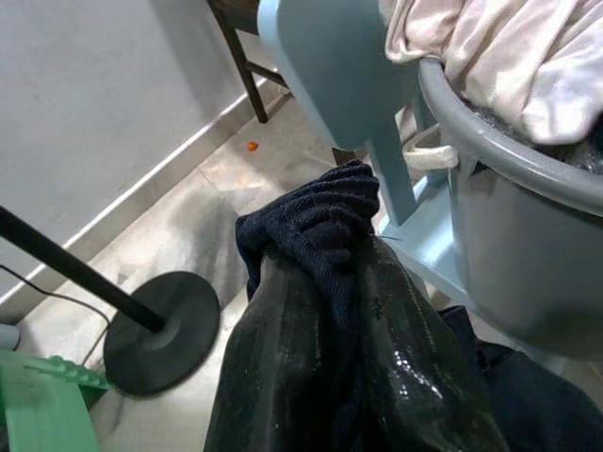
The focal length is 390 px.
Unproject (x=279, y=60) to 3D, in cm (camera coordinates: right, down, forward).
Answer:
(-2.3, -14.8, 34.1)

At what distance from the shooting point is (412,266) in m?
0.576

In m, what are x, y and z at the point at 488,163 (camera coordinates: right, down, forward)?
(0.109, -0.037, 0.226)

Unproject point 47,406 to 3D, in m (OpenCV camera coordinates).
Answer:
(-0.482, 0.338, 0.708)

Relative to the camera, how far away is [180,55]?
1097 mm

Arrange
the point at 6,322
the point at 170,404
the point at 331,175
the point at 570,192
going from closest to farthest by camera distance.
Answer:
the point at 331,175 → the point at 570,192 → the point at 170,404 → the point at 6,322

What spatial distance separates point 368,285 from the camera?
68 millimetres

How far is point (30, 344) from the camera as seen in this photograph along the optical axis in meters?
1.029

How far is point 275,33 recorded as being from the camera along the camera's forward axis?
0.321 meters

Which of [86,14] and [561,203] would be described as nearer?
[561,203]

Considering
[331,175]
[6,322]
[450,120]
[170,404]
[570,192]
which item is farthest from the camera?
[6,322]

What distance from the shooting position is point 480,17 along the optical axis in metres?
0.239

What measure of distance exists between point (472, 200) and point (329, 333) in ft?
0.878

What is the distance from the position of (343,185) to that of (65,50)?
3.552ft

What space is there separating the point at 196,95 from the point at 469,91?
1.086 metres

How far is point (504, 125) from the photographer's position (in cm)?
23.8

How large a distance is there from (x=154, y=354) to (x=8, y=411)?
11.87 inches

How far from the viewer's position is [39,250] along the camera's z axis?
0.655 meters

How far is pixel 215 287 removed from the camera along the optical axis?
964 mm

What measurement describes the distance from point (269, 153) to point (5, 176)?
27.52 inches

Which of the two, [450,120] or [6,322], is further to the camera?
[6,322]

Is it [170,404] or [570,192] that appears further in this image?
[170,404]

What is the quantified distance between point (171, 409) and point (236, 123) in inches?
35.20
